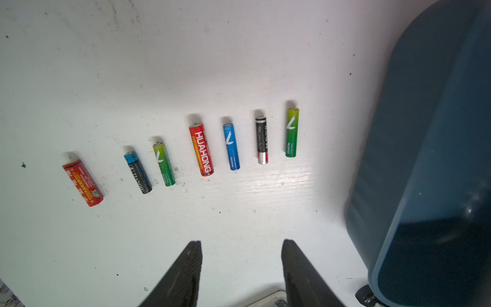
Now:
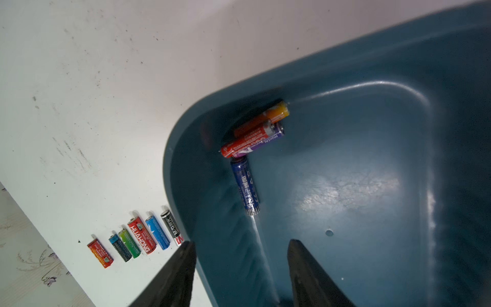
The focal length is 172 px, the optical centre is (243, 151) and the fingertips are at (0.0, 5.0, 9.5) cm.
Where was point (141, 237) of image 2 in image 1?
[205, 150]
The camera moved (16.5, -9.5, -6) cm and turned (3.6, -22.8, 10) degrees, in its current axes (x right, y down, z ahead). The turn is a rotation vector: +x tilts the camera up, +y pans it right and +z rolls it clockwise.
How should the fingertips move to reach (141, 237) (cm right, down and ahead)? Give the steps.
In image 1: (205, 150)
Lens distortion: small
Corrected for the turn = (205, 150) rotated by (-3.6, 22.8, -10) degrees = (275, 161)
Disparity in x = 275 - 141 = 134 px
Pixels from centre = 275 - 243 = 32 px
Depth = (focal length × move right - pixels from centre × move ahead) / disparity = (172 × 16.5 - 32 × (-6)) / 134 = (2838 - (-192)) / 134 = 3030 / 134 = 22.6 cm
Right of the camera ≈ -13.5 cm
Down from the camera ≈ 10.5 cm
Offset = (right, down, depth) - fingertips = (-13.5, 10.5, 22.6) - (0.0, 5.0, 9.5) = (-13.5, 5.5, 13.1) cm
Between the fingers? no
